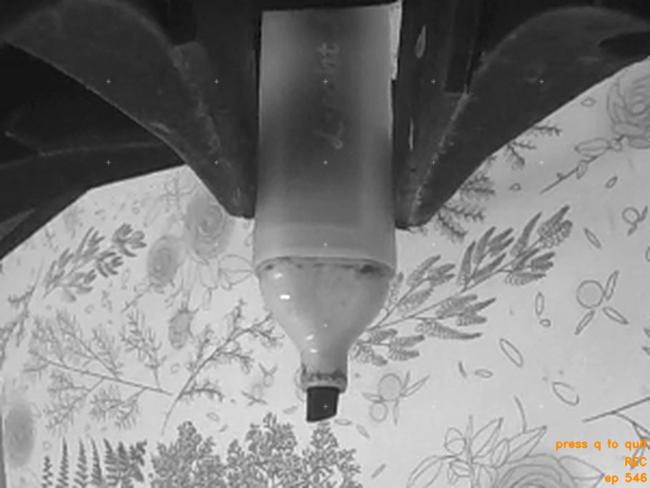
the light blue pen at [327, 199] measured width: 0.023 m
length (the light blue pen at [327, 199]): 0.071 m
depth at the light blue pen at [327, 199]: 0.137 m
